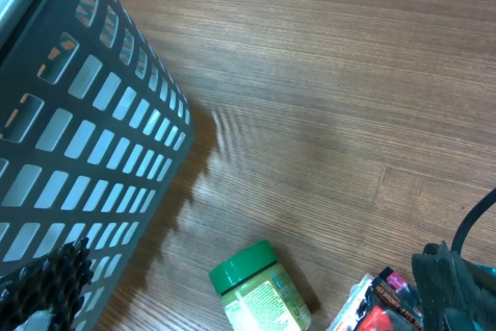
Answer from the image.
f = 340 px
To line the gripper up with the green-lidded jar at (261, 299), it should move 0.009 m right and 0.169 m down.
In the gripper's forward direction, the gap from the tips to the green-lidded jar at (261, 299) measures 0.126 m.
